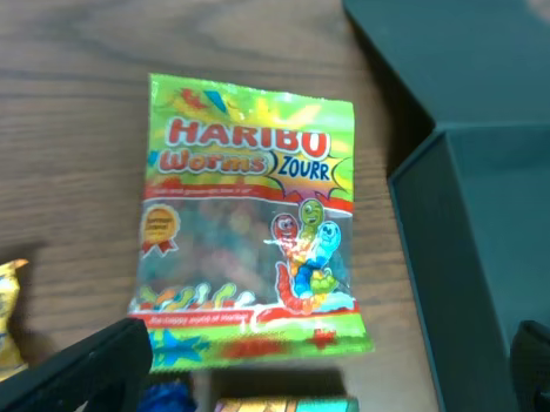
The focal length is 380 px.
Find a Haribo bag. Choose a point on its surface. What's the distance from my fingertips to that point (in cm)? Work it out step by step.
Where the fingertips would meet: at (324, 342), depth ~ 9.5 cm
Haribo bag: at (242, 299), depth ~ 21.9 cm
Forward = object depth - fingertip depth = 21.9 - 9.5 = 12.4 cm
Right of the fingertips ~ -4.8 cm
Down from the fingertips ~ 2.0 cm
Distance = sqrt(forward**2 + right**2 + down**2) = sqrt(12.4**2 + (-4.8)**2 + 2.0**2) = 13.4 cm
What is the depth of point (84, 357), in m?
0.07
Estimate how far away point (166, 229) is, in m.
0.22
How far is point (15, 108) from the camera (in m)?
0.24
